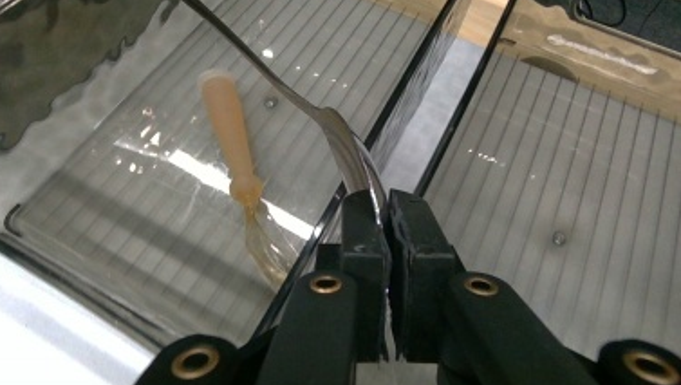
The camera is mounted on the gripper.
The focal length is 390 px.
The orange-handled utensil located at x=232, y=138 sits 21.4 cm from the camera.
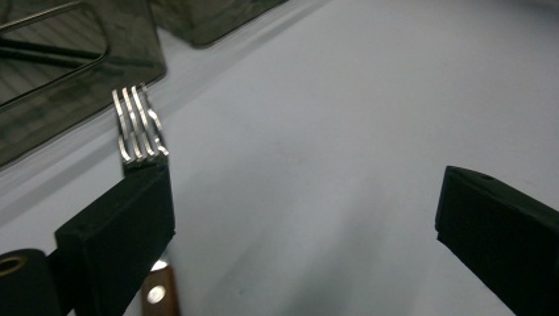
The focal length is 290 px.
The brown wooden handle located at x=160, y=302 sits 11.5 cm from the camera.
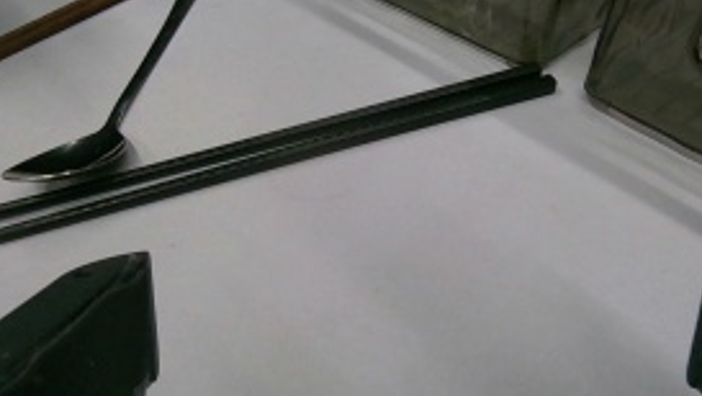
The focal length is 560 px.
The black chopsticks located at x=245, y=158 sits 21.2 cm from the camera.
